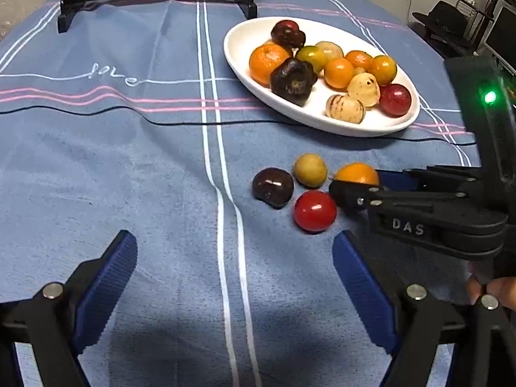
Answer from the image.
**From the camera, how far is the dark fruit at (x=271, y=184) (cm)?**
21.2 cm.

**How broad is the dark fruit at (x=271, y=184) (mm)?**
32 mm.

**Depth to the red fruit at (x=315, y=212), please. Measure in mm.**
194 mm.

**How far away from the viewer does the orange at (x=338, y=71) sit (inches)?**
12.3 in.

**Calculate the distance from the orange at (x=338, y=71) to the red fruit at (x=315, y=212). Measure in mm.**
194 mm.

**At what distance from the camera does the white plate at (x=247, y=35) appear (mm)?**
361 mm.

